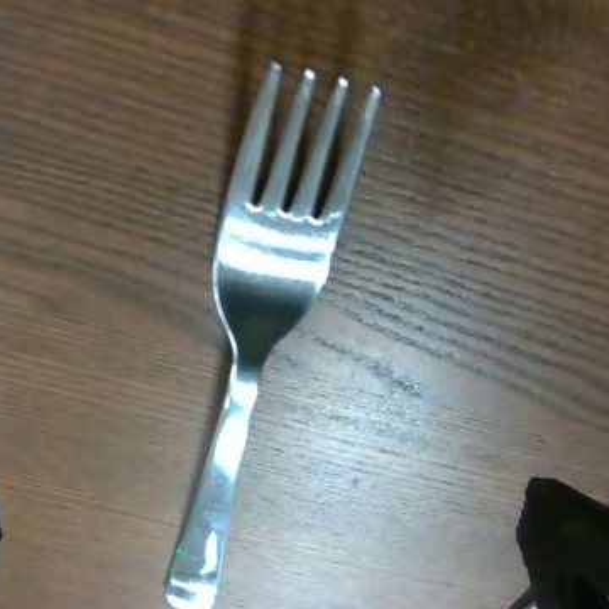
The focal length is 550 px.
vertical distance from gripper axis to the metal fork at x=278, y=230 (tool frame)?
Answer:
Up 3.4 centimeters.
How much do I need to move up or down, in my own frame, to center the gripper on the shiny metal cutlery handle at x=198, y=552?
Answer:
Down 8.3 centimeters.
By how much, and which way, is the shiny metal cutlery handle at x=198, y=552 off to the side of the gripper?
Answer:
Left 1.8 centimeters.
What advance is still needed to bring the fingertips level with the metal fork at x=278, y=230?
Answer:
4.8 centimeters.
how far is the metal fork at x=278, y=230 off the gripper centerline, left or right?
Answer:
Right 0.6 centimeters.
